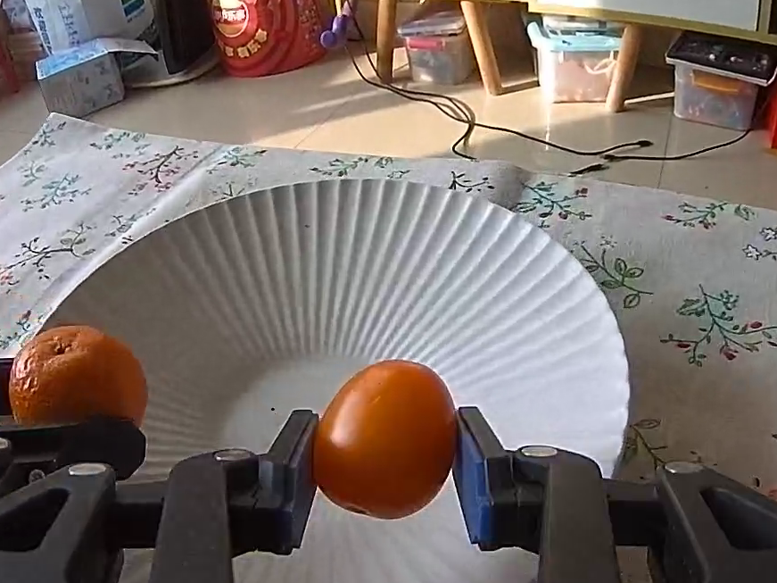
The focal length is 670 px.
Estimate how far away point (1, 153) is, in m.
1.285
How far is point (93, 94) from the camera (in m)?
1.352
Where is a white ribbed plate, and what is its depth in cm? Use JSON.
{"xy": [247, 306], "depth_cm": 26.2}
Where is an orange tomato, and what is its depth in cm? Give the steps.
Position in the image: (386, 436)
Opposite edges: (368, 515), (404, 361)
Apparent size = sqrt((404 - 368)^2 + (515 - 361)^2) = 158 px
Physical size: about 3.2 cm
Depth = focal length * physical size / apparent size = 670 * 3.2 / 158 = 13.6 cm
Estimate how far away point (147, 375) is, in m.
0.237
